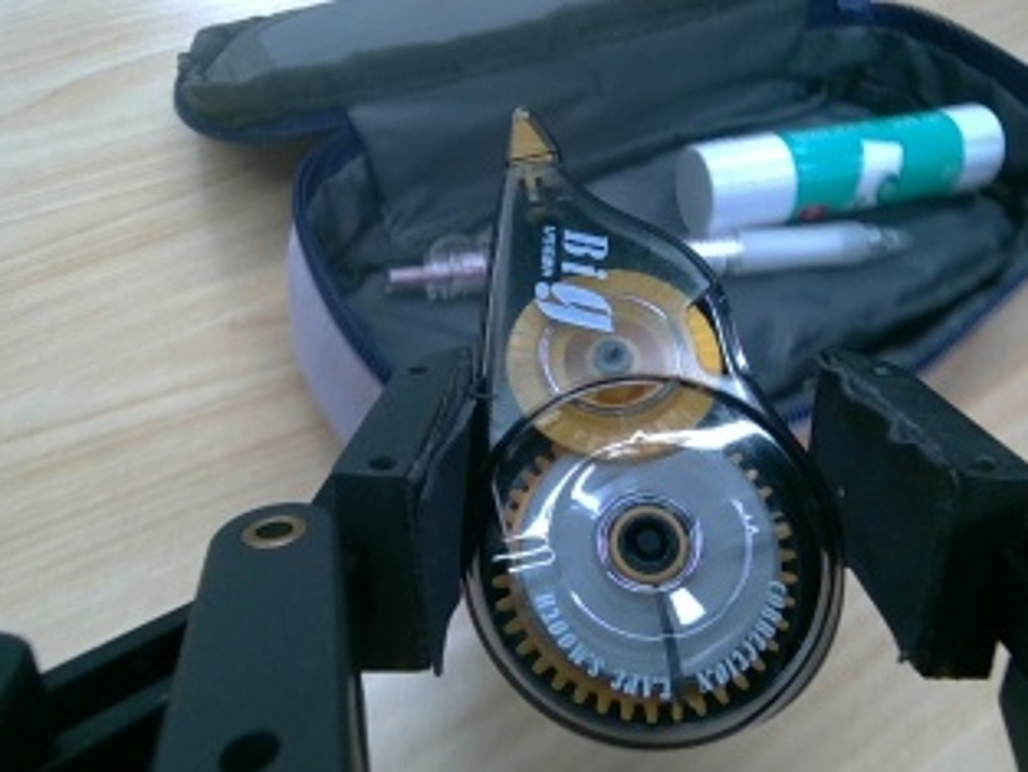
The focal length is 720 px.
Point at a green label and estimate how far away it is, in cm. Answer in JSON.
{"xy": [839, 159], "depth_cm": 19.9}
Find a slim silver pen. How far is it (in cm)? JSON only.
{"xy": [789, 251], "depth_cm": 19.7}
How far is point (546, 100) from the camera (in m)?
0.20
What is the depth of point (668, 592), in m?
0.09
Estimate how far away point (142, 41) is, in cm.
24.6
